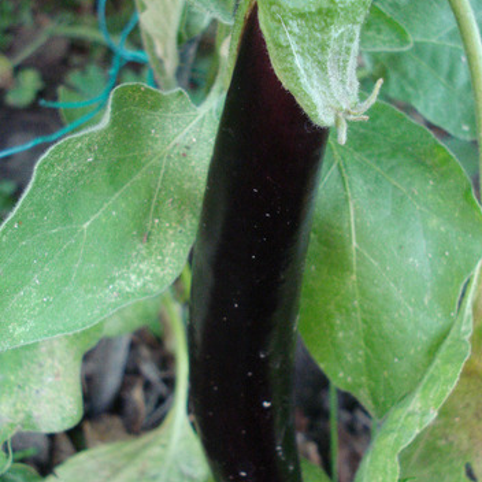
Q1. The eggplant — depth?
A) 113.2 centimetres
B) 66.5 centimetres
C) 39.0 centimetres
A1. C)

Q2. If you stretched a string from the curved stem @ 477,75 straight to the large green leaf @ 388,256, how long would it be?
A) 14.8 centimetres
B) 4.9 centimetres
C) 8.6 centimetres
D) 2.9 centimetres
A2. C)

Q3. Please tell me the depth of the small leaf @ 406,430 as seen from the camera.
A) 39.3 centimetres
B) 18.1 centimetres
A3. A)

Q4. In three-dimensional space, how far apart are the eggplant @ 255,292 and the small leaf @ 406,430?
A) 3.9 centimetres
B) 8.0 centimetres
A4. B)

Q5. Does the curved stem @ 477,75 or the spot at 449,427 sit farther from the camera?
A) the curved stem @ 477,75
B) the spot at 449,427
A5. B)

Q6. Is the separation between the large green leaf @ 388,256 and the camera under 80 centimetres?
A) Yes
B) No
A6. A)

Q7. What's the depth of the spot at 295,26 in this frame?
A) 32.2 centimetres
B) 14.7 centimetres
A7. A)

